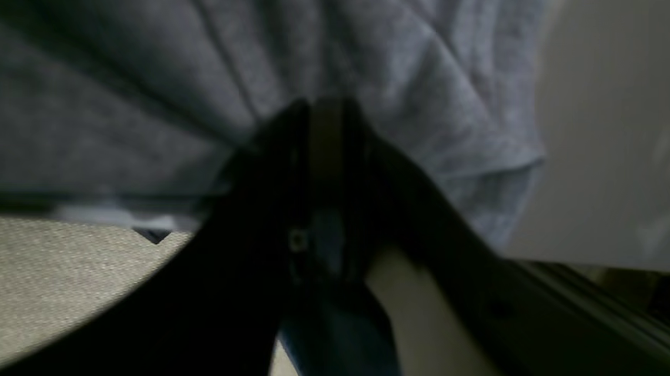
[INFO] the point at (28,268) distance from viewpoint: 85.8 centimetres
[INFO] depth at the point at (530,2): 12.9 centimetres
[INFO] the point at (256,78) depth estimate: 10.4 centimetres
[INFO] camera proximity the point at (507,94) vs the point at (373,7): the point at (373,7)
[INFO] the point at (369,58) observed depth: 11.1 centimetres
[INFO] sensor-to-point at (514,128) distance: 14.2 centimetres
